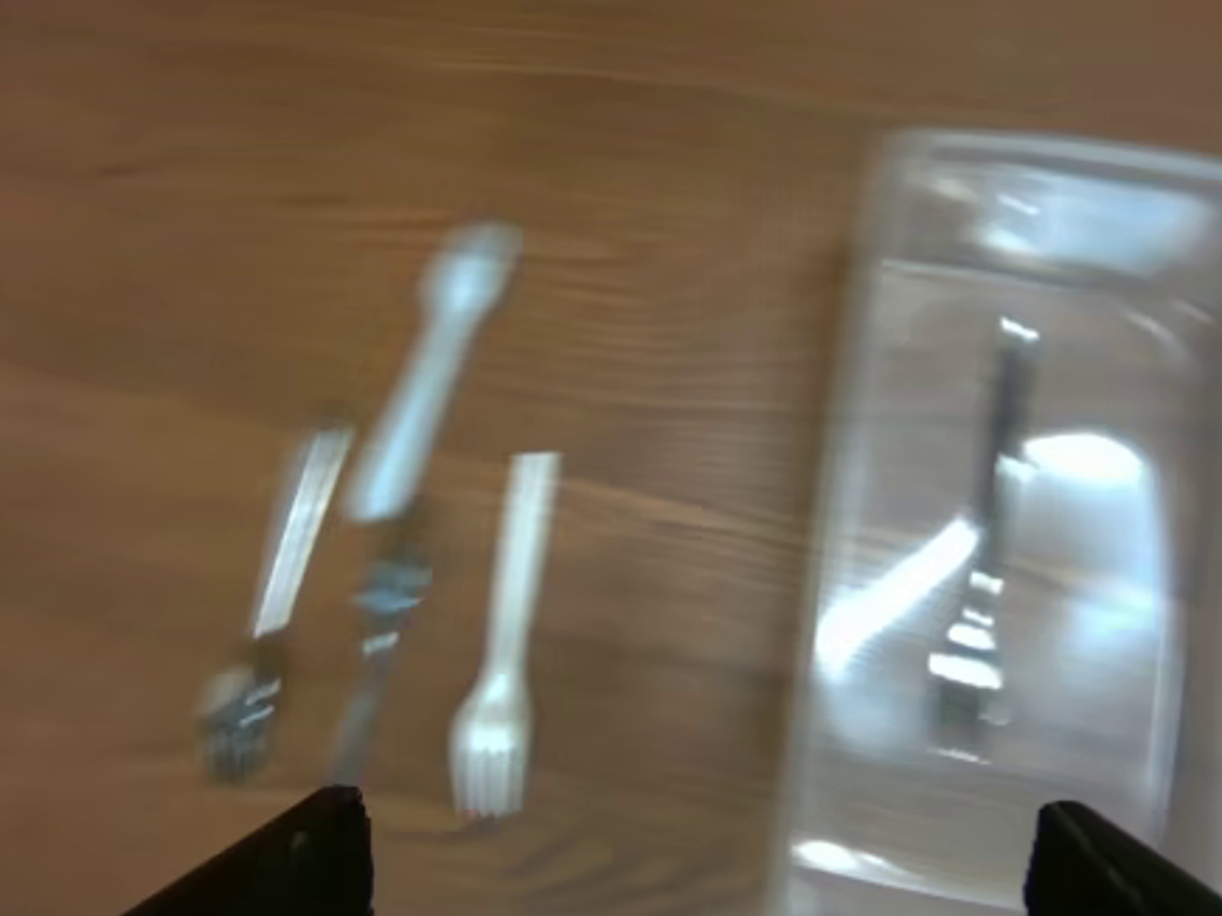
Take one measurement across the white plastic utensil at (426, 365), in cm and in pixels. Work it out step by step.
Actual span ≈ 16.0 cm
Endpoints: (360, 520), (488, 223)
Apparent span = sqrt((488 - 360)^2 + (520 - 223)^2) = 323 px
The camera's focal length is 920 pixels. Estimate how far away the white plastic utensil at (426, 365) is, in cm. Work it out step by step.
Depth = focal length * actual span / apparent span = 920 * 16.0 / 323 = 45.6 cm
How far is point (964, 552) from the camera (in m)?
0.43
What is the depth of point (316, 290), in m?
0.46
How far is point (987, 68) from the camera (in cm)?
46.3
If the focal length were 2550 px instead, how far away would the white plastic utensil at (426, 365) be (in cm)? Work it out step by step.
Depth = focal length * actual span / apparent span = 2550 * 16.0 / 323 = 126.3 cm
